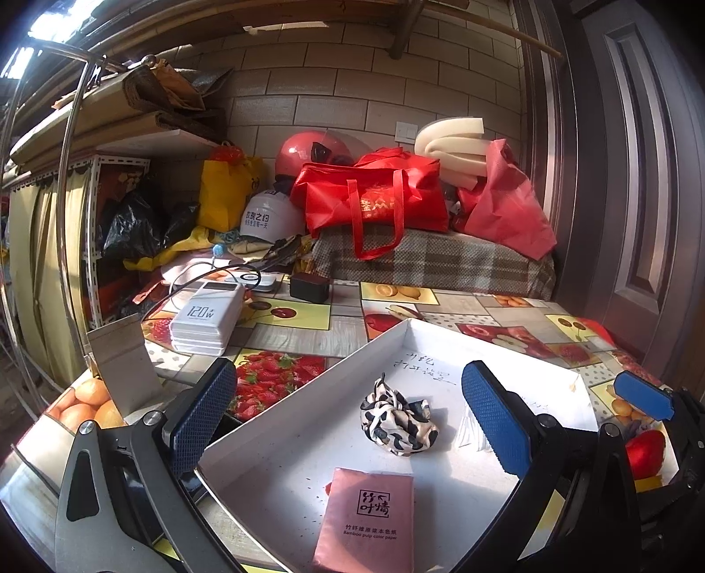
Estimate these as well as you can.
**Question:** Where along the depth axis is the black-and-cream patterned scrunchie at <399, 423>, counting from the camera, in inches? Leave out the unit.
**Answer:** 6.8

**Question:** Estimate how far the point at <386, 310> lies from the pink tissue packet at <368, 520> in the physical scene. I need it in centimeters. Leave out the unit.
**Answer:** 38.3

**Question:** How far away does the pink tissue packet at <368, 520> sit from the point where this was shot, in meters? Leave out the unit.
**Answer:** 0.101

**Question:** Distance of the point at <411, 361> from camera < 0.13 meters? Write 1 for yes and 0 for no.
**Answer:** 0

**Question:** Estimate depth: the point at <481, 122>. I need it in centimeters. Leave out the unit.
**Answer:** 60.0

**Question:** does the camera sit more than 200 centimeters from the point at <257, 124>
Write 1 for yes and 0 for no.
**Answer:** 0

